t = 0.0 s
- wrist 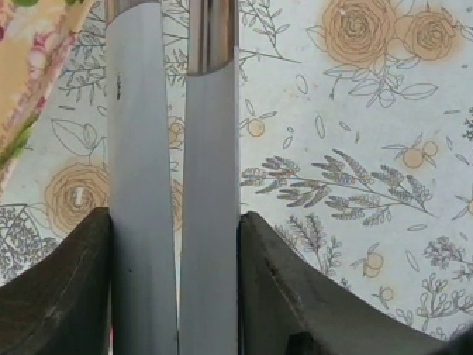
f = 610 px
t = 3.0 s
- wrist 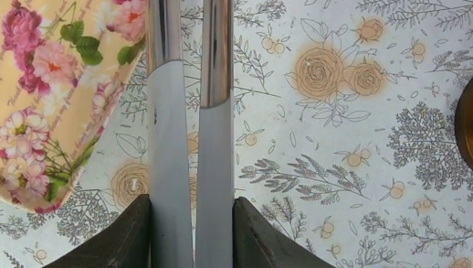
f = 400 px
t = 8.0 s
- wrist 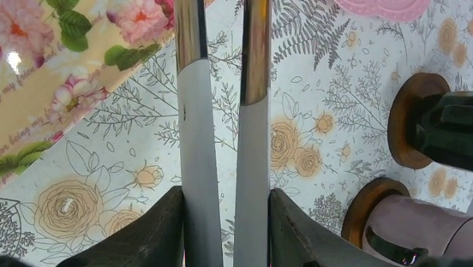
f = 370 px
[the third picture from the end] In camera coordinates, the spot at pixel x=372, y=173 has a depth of 33.9 centimeters.
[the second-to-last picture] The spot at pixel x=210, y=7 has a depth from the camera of 15.0 centimeters.
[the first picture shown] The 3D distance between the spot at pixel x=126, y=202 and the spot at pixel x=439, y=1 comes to 26.2 centimeters.
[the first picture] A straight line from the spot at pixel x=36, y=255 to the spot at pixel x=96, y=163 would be 5.7 centimeters long.
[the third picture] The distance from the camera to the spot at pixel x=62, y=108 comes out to 21.5 centimeters.
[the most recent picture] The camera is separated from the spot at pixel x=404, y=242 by 34.4 centimeters.
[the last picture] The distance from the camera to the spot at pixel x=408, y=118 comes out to 40.0 centimeters.
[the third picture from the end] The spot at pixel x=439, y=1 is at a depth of 33.6 centimeters.
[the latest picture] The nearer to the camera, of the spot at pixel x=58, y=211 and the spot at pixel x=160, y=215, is the spot at pixel x=160, y=215.
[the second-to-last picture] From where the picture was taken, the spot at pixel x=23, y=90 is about 28.1 centimeters away.
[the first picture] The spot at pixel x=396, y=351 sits 7.0 centimeters from the camera.
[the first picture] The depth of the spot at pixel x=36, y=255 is 30.9 centimeters.
